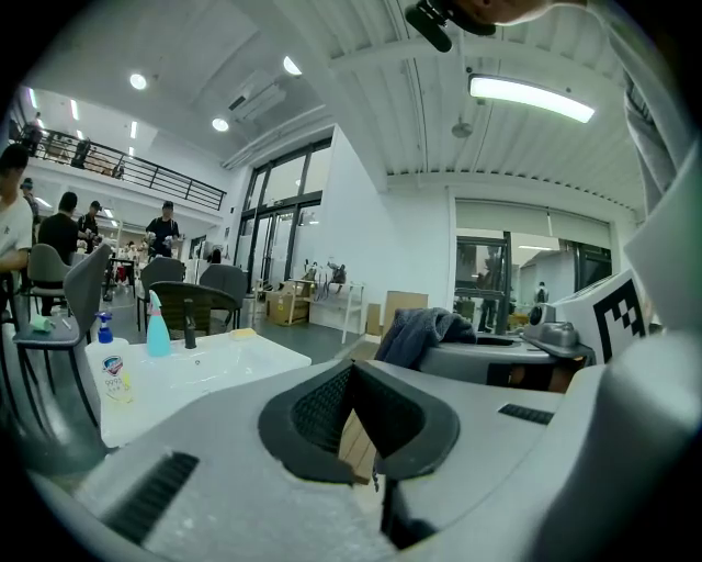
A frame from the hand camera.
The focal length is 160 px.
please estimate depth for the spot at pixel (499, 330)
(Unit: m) Around 2.01 metres
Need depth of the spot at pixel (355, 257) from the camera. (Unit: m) Around 2.75 metres
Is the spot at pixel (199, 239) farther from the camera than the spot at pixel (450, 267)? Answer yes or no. Yes
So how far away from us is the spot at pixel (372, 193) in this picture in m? Around 2.72 metres
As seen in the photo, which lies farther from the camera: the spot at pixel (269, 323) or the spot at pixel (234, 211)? The spot at pixel (234, 211)
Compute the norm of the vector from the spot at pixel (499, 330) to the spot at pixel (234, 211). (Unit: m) Around 6.99 metres
